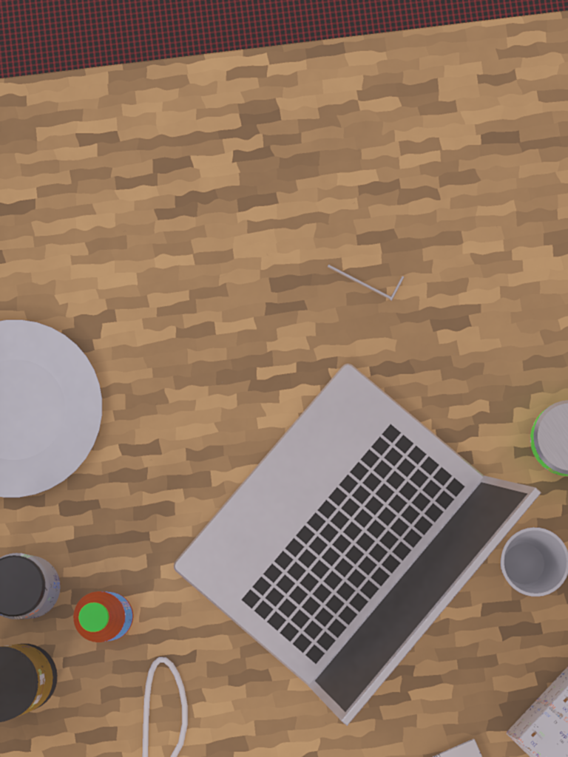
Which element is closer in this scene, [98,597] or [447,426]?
[98,597]

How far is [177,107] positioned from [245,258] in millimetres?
199

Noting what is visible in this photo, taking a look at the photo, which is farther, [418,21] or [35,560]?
[418,21]

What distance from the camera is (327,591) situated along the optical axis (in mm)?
1910

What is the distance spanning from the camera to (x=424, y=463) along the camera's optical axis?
192.9cm

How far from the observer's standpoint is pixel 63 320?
1.964m

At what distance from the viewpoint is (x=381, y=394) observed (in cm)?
194.1

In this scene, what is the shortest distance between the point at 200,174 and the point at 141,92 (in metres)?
0.122

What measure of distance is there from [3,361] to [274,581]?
0.403 m

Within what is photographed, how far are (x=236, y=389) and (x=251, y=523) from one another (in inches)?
6.16

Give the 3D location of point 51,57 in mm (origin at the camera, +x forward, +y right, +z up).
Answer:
(2801, -386, 533)

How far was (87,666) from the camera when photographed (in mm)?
1911

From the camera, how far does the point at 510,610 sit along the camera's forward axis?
6.298 ft

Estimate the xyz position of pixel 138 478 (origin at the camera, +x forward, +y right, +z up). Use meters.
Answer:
(1.940, -0.167, -0.115)

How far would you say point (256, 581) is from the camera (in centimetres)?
191.2

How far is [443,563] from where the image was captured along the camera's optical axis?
5.943 feet

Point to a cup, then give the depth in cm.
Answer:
(535, 562), 192.3 cm

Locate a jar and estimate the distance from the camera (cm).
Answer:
(26, 586), 180.7 cm

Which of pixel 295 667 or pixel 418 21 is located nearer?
pixel 295 667
